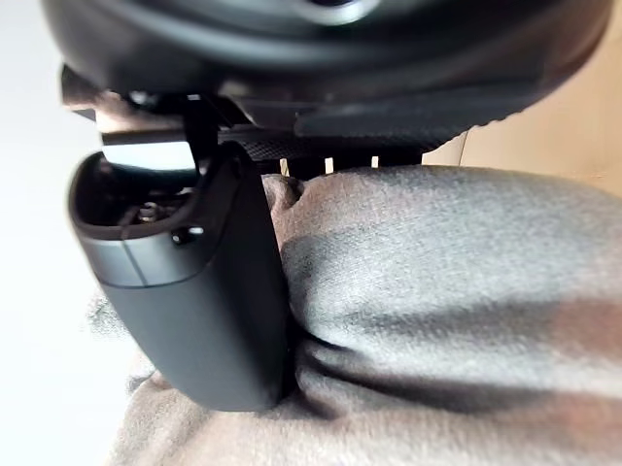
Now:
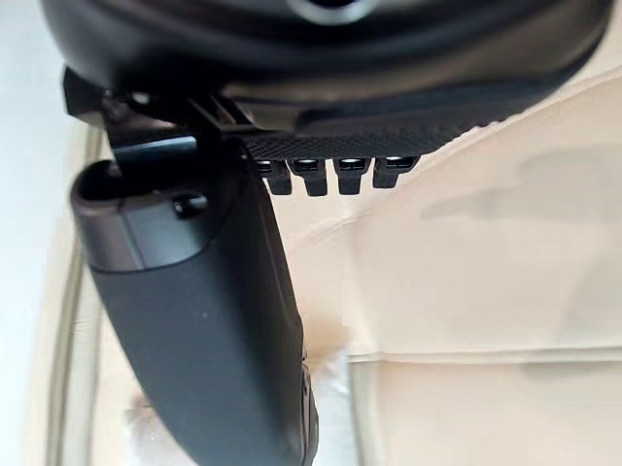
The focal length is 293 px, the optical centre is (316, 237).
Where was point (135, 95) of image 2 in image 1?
on the gripper
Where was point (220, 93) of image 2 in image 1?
on the gripper
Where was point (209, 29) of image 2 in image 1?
on the gripper
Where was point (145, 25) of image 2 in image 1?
on the gripper
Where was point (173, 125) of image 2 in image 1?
on the gripper
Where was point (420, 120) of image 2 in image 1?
on the gripper
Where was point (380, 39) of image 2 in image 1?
on the gripper
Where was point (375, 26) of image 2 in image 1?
on the gripper
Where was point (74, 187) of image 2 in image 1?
on the gripper
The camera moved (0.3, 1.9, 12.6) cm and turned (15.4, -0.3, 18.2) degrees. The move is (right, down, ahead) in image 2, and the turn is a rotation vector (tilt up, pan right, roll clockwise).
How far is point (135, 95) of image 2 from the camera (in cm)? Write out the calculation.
Match in image 1: it moves with the camera, so can't triangulate
Estimated depth ~ 5.0 cm
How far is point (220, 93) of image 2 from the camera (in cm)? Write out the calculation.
Match in image 1: it moves with the camera, so can't triangulate
Estimated depth ~ 5.0 cm
